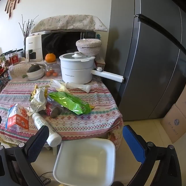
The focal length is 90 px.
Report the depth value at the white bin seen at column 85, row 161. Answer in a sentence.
The depth is 15.4 inches.
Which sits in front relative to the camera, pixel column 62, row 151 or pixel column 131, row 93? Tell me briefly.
Closer: pixel column 62, row 151
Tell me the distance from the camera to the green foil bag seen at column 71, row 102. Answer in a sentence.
It's about 12.5 inches away.
